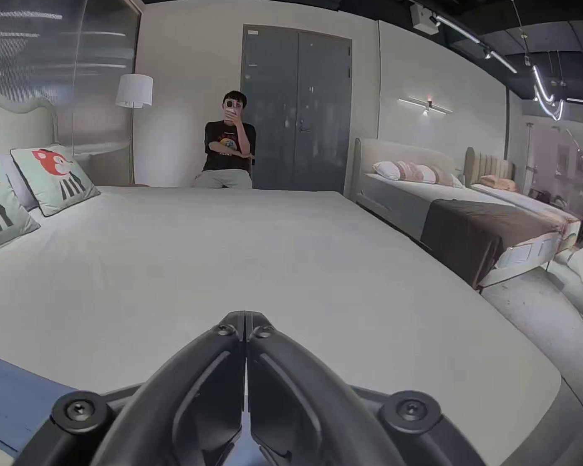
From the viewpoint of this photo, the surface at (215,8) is 1.97 meters away.
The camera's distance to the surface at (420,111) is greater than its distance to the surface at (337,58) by 0.45 meters.
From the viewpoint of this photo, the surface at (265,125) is 2.71 meters away.
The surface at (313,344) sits 0.36 meters from the camera.
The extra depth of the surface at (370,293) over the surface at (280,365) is 0.44 meters.
